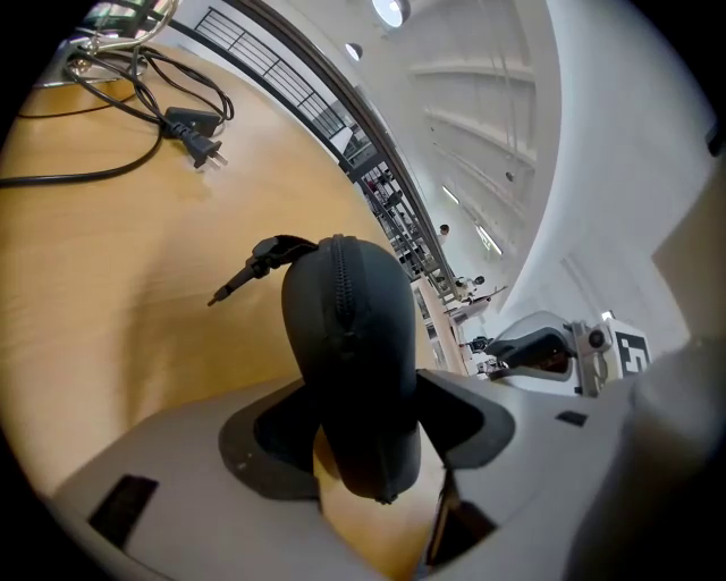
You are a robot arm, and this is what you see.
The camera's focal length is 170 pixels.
- Compute the depth of pixel (x=379, y=448) in camera coordinates. Roughly is fine.
- I'd estimate 79mm.
- Guess how far pixel (x=237, y=221) is from the lens. Roughly is fine.
- 114mm, roughly.
- Which one is closer up, pixel (x=281, y=253) or the zipper @ (x=337, y=285)?
- It's the zipper @ (x=337, y=285).
